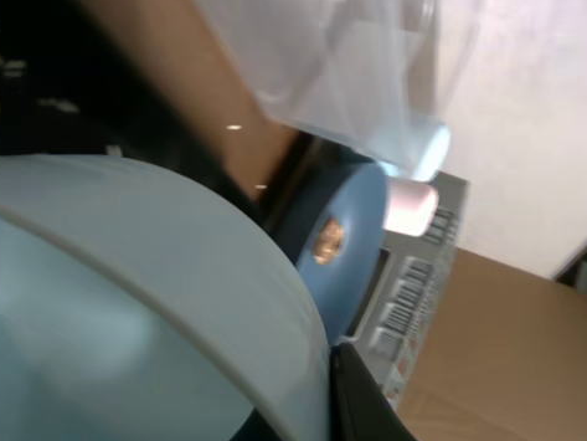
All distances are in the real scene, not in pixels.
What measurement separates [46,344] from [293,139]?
0.711 ft

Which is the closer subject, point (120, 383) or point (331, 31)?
point (120, 383)

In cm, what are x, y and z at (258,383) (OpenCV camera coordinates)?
(-0.5, 2.4, 6.1)

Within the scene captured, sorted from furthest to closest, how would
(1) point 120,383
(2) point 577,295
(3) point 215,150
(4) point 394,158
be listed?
(2) point 577,295 > (3) point 215,150 > (4) point 394,158 > (1) point 120,383

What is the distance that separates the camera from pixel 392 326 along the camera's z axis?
0.58m

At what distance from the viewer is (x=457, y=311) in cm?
110.4

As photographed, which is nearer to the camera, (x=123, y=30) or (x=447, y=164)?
(x=123, y=30)

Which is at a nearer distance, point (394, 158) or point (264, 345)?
point (264, 345)

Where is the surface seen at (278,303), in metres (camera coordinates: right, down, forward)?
(-0.003, 0.017, 0.081)

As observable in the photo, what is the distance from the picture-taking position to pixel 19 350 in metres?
0.12

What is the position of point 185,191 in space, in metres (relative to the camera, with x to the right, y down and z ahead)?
(-0.023, -0.006, 0.087)

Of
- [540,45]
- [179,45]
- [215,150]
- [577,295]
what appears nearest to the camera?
[179,45]

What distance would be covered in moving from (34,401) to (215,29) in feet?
0.55

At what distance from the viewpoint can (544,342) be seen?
100.4 cm

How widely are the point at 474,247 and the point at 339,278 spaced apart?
0.83 meters

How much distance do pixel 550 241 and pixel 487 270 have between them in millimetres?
255

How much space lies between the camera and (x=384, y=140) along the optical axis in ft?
0.65

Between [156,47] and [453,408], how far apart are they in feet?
3.64

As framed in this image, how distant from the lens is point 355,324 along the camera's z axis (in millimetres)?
592

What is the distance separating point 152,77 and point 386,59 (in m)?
0.10

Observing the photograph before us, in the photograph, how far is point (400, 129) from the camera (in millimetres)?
182

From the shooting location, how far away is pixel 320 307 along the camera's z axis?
41.8cm

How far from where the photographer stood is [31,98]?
0.14 meters
